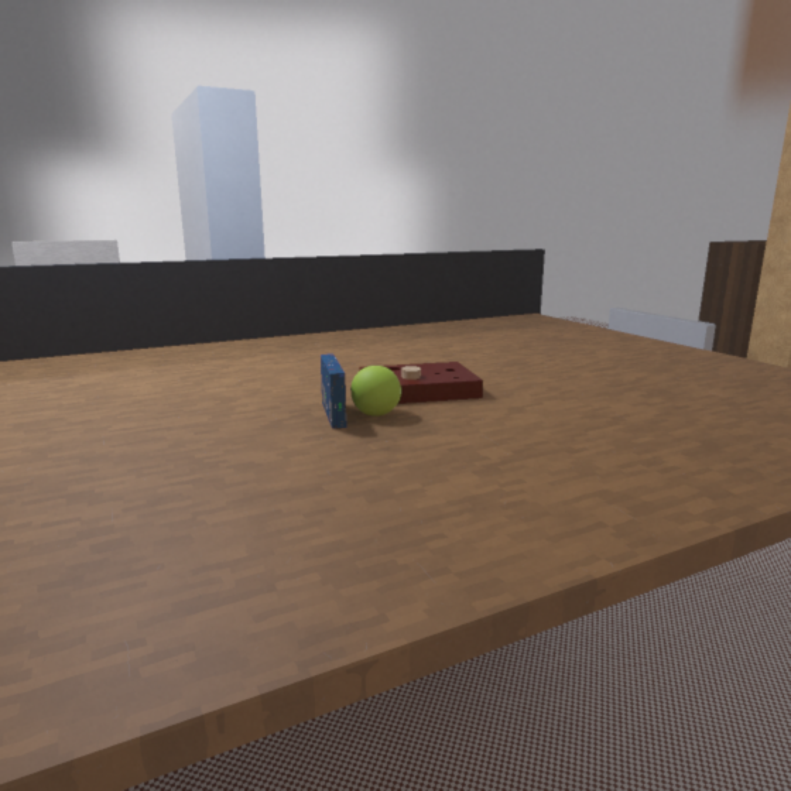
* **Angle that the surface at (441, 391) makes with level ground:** 90 deg
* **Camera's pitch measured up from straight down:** 73 deg
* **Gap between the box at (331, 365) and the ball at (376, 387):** 1.3 cm
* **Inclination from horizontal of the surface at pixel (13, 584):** 0 deg
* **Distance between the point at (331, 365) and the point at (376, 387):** 6.6 cm
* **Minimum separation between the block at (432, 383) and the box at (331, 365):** 5.0 cm
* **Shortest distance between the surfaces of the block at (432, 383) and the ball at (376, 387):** 0.7 cm
